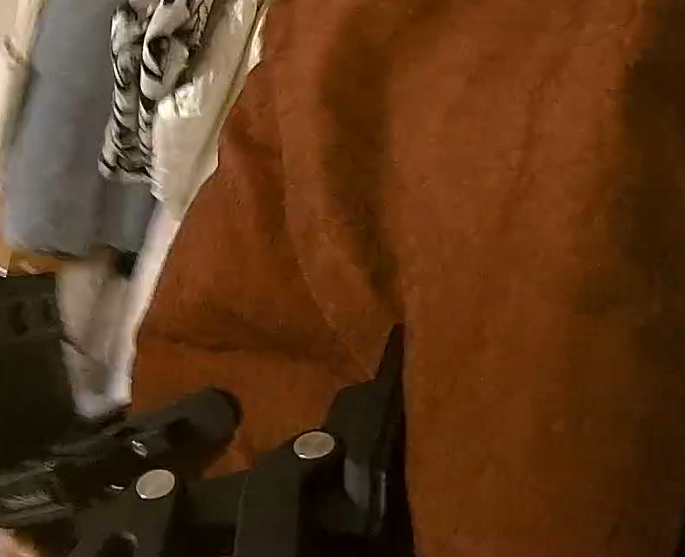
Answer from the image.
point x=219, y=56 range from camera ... 45 centimetres
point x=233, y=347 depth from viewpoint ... 18 centimetres
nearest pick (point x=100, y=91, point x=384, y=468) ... Point x=384, y=468
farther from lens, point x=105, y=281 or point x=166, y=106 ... Point x=105, y=281
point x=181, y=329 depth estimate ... 19 centimetres
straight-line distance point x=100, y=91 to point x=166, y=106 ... 81 centimetres
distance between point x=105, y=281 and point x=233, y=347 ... 128 centimetres
